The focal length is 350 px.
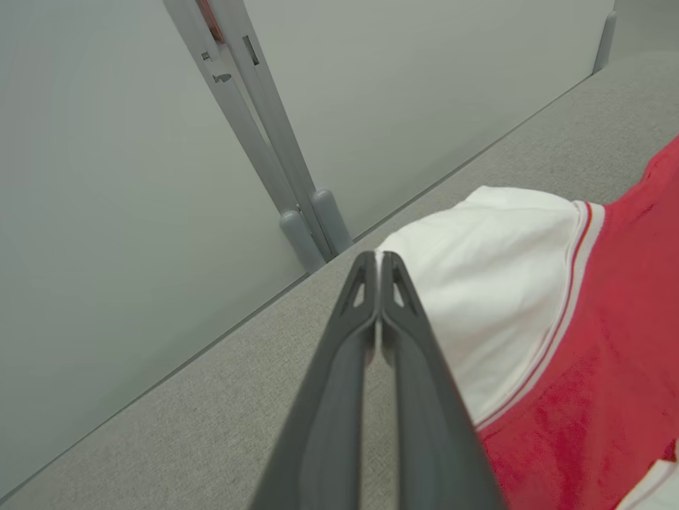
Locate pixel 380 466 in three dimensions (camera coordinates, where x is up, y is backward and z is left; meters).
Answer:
(-0.129, -0.210, -0.025)

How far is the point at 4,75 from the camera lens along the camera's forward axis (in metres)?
0.327

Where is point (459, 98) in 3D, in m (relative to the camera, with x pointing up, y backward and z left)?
(0.316, -0.665, -0.242)

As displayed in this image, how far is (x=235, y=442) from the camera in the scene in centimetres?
25.1

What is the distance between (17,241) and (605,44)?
4.200 feet

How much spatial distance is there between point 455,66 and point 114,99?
545 mm

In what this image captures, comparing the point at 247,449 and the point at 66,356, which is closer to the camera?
the point at 247,449

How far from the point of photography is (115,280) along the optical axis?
51.0 cm

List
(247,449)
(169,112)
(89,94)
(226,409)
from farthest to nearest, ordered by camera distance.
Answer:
(169,112) → (89,94) → (226,409) → (247,449)

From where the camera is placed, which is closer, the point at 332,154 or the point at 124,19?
the point at 124,19

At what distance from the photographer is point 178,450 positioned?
0.260 m

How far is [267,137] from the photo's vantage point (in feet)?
1.670

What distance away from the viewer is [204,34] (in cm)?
39.4

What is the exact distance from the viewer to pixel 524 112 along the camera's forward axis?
31.68 inches

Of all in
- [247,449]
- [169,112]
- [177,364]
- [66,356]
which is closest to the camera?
[247,449]

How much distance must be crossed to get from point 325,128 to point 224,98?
16.1 centimetres

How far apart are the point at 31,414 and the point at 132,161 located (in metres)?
0.446

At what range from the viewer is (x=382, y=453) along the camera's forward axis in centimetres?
21.6

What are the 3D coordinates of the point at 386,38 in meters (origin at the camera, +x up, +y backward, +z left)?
(0.332, -0.509, -0.072)

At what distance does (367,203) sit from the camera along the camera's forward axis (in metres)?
0.699

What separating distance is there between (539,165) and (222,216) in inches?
17.38

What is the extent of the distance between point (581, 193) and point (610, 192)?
0.026m

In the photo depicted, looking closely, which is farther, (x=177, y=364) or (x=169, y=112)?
(x=177, y=364)
